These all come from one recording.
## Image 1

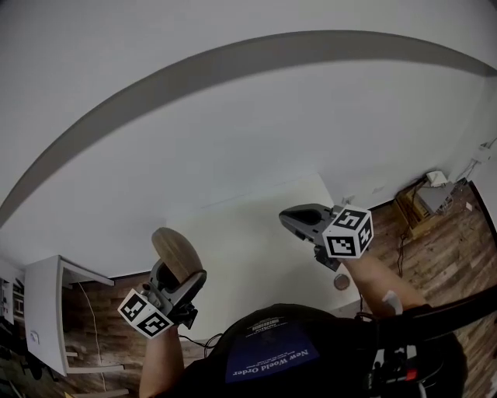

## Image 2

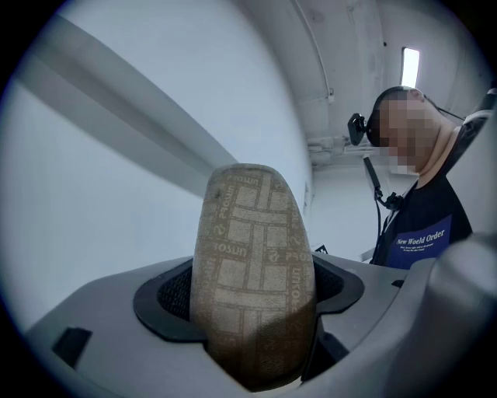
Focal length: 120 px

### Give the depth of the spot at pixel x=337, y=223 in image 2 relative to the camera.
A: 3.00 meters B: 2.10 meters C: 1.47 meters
B

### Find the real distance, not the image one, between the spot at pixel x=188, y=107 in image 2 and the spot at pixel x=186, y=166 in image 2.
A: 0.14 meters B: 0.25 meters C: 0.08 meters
B

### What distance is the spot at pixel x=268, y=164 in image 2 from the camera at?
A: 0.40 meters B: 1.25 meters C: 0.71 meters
C

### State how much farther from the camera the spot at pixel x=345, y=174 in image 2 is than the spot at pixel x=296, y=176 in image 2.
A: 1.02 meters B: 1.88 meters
A

